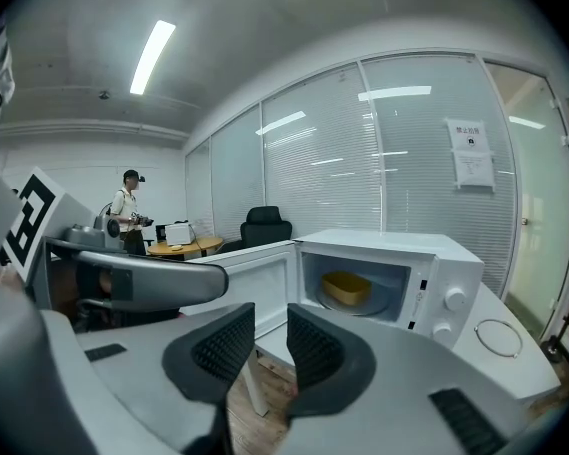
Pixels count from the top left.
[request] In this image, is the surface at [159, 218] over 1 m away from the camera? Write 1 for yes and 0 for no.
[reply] 1
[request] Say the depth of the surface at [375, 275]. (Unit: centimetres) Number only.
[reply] 53
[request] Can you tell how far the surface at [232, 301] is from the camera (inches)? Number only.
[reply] 12
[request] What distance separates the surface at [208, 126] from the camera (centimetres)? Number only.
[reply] 202
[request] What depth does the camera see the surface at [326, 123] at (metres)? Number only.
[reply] 1.10
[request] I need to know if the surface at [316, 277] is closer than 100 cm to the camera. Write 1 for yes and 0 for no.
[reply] 1
